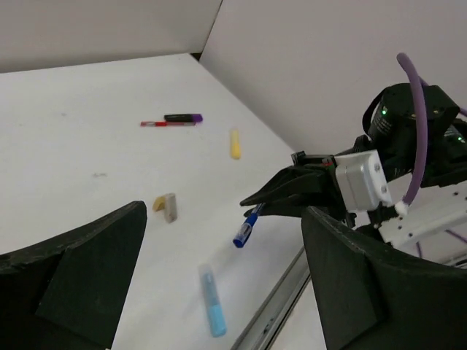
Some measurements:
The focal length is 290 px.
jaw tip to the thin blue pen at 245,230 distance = 14 cm
